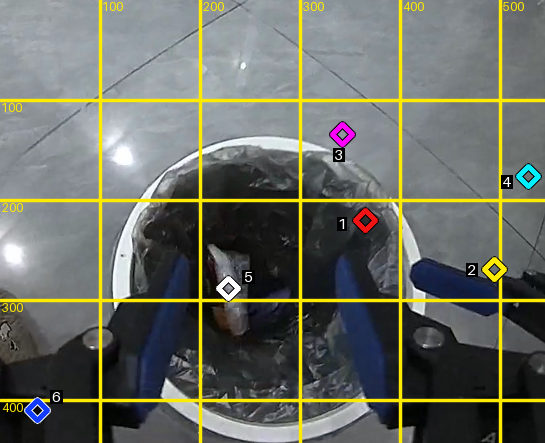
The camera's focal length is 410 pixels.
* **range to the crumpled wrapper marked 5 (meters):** 0.359
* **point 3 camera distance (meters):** 0.677
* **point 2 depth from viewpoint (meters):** 0.651
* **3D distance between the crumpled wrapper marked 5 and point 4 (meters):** 0.732
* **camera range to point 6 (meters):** 0.068
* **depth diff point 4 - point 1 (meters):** 0.428
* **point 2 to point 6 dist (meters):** 0.736
